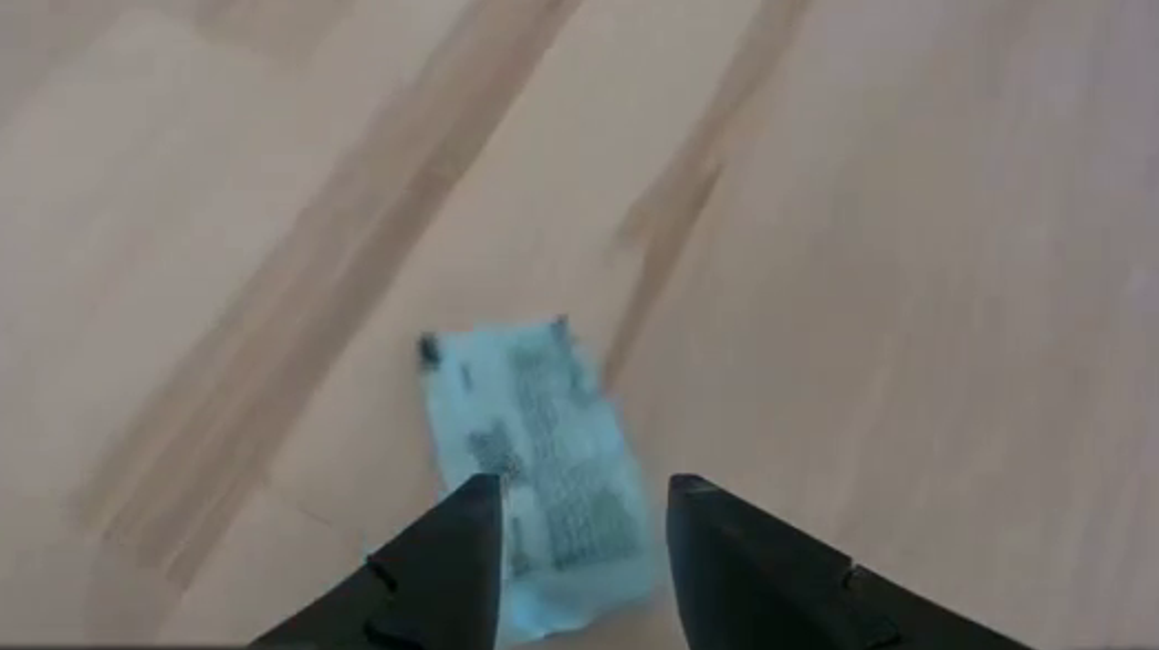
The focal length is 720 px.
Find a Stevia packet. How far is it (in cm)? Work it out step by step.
Pixel: (536, 469)
Edges: (485, 328), (592, 621)
Size in pixels = sqrt((592 - 485)**2 + (621 - 328)**2) = 312 px
Physical size ~ 5.5 cm
Depth = focal length * physical size / size in pixels = 720 * 5.5 / 312 = 12.7 cm
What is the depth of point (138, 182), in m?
0.14
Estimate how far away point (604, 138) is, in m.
0.15
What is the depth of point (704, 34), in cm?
16.2
